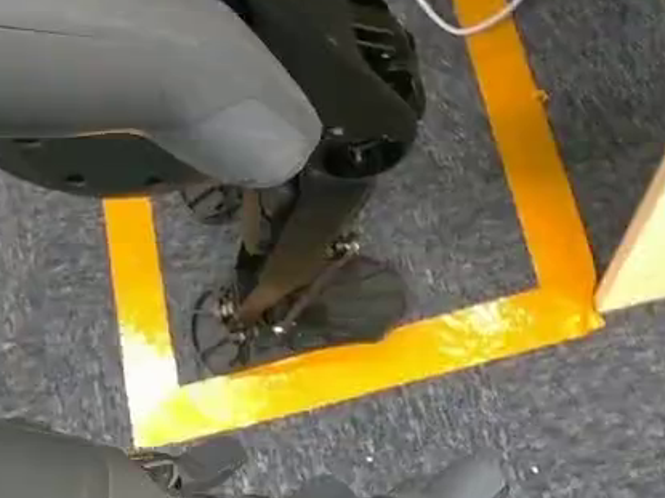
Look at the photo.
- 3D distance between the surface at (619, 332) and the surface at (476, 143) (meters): 0.271
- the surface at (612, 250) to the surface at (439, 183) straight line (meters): 0.205
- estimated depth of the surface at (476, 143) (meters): 0.832
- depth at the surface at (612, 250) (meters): 0.760
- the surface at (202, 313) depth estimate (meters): 0.800
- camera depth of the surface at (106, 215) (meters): 0.875
